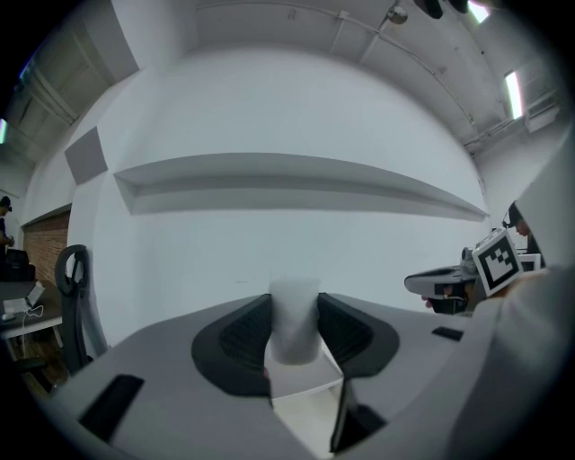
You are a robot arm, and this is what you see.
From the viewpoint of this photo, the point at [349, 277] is 56.5 centimetres away.
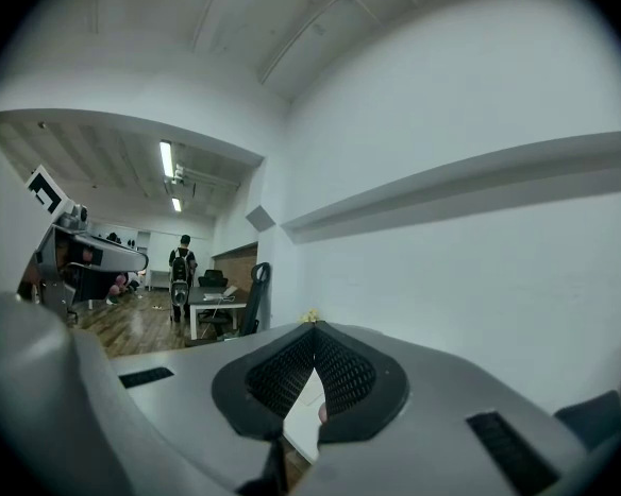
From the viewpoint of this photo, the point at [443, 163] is 41.5 centimetres away.
